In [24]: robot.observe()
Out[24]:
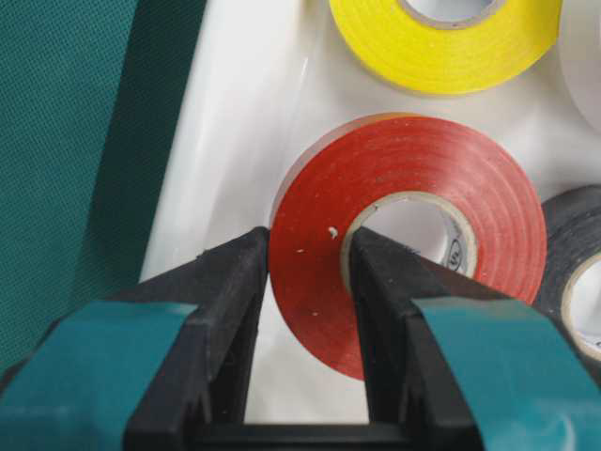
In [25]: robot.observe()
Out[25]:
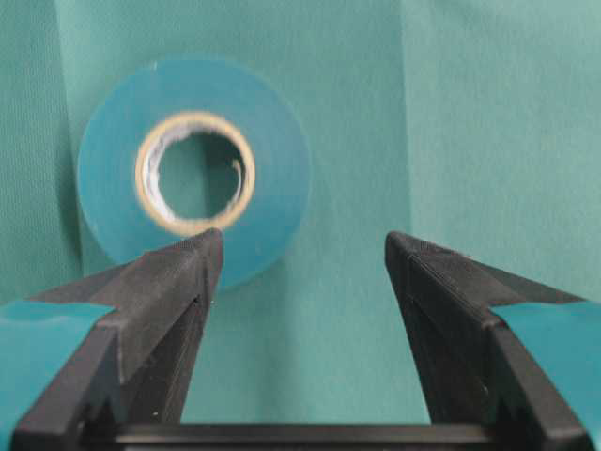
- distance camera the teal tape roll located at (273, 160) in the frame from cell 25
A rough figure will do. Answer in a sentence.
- The camera sees the teal tape roll located at (273, 160) in the frame from cell 25 at a depth of 18 centimeters.
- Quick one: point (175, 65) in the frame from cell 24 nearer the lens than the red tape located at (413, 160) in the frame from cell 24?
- no
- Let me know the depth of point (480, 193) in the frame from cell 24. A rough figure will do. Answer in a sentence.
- From where the picture was taken, point (480, 193) in the frame from cell 24 is about 14 centimeters away.
